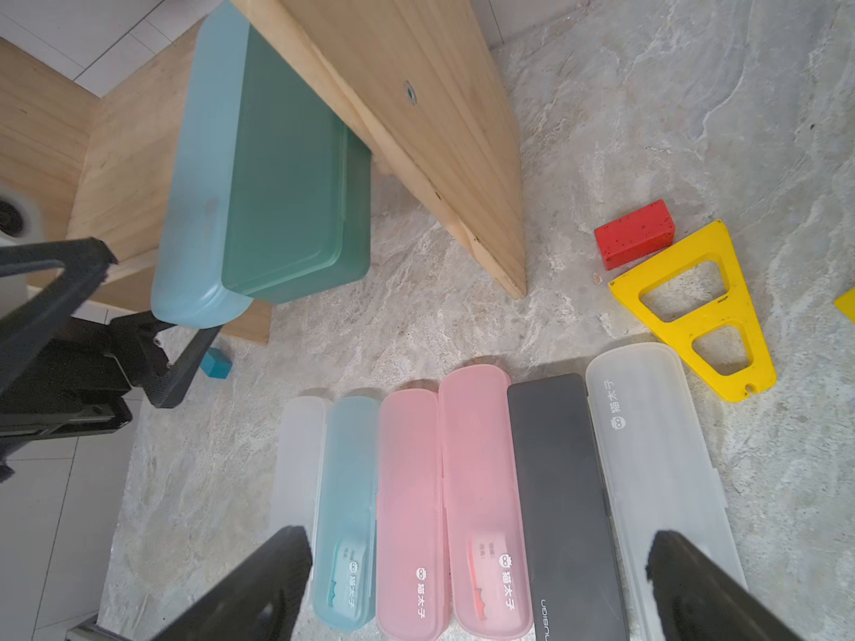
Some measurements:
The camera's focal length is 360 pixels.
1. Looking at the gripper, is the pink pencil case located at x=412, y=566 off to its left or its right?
left
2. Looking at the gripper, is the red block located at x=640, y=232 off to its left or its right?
right
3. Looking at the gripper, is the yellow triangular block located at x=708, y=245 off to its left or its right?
right
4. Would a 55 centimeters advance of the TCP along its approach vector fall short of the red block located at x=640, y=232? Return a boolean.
false
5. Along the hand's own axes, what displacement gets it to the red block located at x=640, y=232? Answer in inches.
right 5.4 inches / up 1.1 inches / forward 9.8 inches
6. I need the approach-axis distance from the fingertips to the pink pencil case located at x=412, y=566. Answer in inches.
approximately 6.2 inches
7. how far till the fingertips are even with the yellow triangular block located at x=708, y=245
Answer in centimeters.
approximately 23.5 centimeters
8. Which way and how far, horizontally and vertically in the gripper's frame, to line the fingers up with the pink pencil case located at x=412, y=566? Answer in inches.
left 2.5 inches / down 9.9 inches
